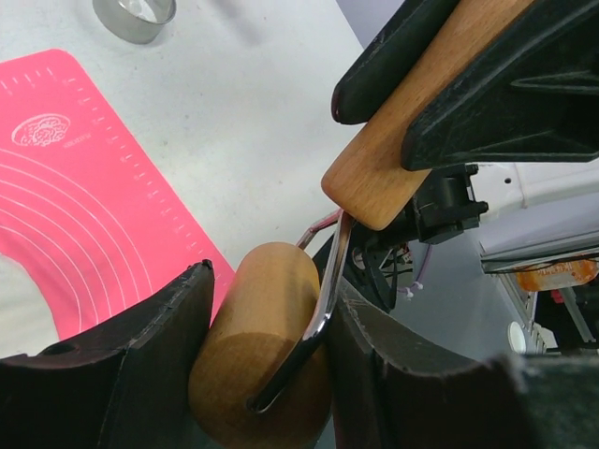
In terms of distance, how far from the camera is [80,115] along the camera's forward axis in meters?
0.33

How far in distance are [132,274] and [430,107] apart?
0.28 metres

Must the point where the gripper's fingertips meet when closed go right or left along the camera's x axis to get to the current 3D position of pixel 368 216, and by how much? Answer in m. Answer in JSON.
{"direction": "right", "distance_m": 0.035}

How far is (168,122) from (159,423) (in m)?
0.35

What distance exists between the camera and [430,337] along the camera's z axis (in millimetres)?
619

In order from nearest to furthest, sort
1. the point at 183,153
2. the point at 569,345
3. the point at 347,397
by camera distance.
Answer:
the point at 347,397
the point at 183,153
the point at 569,345

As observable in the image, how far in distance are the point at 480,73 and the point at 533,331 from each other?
98.6 centimetres

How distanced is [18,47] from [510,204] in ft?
1.61

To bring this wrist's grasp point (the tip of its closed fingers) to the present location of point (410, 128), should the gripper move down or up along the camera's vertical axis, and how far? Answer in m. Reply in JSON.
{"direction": "up", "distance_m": 0.045}

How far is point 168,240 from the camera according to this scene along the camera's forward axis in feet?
1.17

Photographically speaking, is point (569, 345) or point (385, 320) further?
point (569, 345)

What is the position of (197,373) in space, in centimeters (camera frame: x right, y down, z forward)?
(-2.8, 4.0, 10.8)

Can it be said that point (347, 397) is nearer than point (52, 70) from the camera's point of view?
Yes

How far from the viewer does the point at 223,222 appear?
1.332 feet

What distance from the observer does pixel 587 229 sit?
2.392 ft

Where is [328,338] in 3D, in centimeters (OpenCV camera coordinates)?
(0.8, 3.2, 11.5)

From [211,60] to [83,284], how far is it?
28.8cm

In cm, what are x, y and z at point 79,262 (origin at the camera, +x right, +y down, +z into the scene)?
(-16.8, 2.9, 29.8)

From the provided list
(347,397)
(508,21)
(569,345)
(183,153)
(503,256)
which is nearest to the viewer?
(347,397)

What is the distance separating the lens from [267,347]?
0.348ft

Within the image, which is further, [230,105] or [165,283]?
[230,105]

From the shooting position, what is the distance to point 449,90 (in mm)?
114

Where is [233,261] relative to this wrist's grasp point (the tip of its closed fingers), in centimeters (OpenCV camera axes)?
(-5.3, 1.8, 25.2)

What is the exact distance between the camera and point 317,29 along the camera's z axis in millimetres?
634

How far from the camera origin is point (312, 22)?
0.63m

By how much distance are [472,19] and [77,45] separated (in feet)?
1.14

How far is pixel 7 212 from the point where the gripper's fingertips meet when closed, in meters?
0.23
